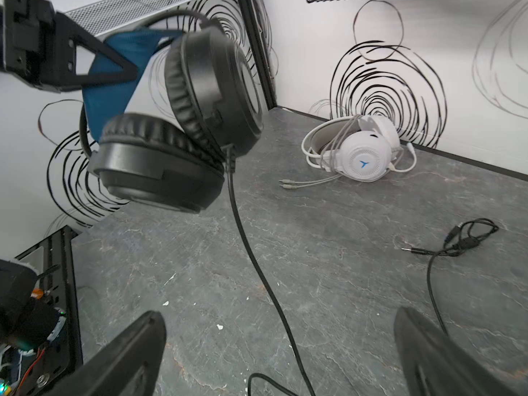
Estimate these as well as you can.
[INFO] the black headset at column 154, row 164 sideways distance from gripper: Left: 8.7 cm.
[INFO] the white headphones at column 362, row 152 forward distance from tips along the tool axis: 37.2 cm.
[INFO] the white headphones at column 362, row 152 side-to-side offset from the fingertips: Right: 16.4 cm.
[INFO] tool tip to the black headset at column 154, row 164 along axis: 10.2 cm.
